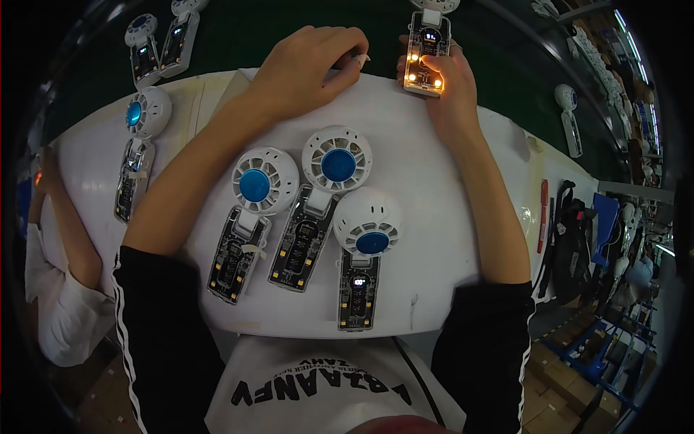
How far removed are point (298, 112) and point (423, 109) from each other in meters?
0.146

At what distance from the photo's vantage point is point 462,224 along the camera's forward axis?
27.1 cm

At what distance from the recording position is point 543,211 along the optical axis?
0.980 feet

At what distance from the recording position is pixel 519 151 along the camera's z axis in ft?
0.865

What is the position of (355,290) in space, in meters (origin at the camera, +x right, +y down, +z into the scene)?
(0.004, 0.071, 0.234)

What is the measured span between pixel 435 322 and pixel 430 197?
0.184 metres

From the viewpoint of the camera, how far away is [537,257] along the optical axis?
320mm

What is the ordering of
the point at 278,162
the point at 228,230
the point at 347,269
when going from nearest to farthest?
the point at 278,162, the point at 228,230, the point at 347,269

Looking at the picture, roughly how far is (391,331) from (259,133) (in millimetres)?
292

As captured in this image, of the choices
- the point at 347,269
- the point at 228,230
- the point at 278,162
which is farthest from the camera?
the point at 347,269

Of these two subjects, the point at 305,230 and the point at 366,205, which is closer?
the point at 366,205

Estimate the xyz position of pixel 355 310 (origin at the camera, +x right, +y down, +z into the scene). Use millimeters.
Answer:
(4, 96, 238)

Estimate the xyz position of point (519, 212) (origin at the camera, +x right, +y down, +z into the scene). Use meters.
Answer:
(0.273, -0.021, 0.287)

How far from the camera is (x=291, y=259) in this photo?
21.4cm

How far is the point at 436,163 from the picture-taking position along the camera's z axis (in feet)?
0.808

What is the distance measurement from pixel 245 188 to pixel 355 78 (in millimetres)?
141

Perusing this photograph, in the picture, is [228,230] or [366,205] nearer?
[366,205]

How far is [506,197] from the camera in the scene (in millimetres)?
212

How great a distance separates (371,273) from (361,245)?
6.2 cm

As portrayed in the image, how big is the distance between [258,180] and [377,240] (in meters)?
0.107

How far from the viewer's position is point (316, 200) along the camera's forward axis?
0.671 ft

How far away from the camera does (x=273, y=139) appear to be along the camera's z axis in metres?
0.209
